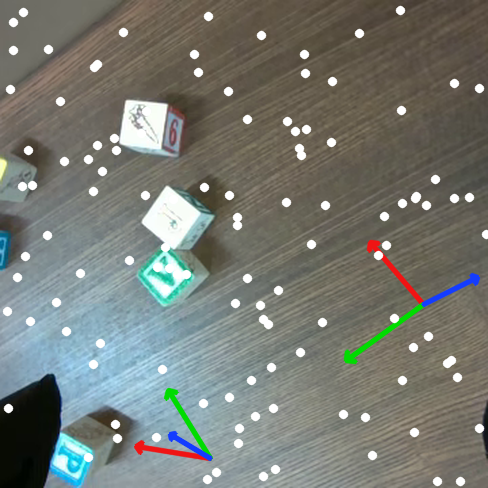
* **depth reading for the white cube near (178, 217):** 27.8 cm.
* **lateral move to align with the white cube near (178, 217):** Left by 6.1 cm.
